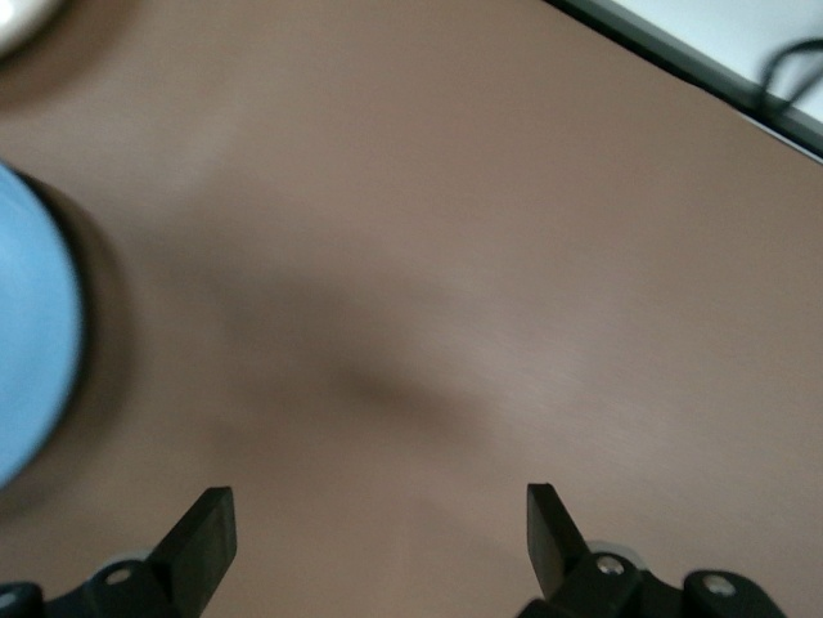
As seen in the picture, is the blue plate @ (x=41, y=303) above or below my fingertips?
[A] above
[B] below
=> A
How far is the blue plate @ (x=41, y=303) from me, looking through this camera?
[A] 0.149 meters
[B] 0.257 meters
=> B
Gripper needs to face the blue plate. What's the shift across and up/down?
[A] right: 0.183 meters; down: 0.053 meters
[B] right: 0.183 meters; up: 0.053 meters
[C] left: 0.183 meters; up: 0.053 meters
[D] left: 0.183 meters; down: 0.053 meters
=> C
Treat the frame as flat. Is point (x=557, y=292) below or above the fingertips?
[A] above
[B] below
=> A
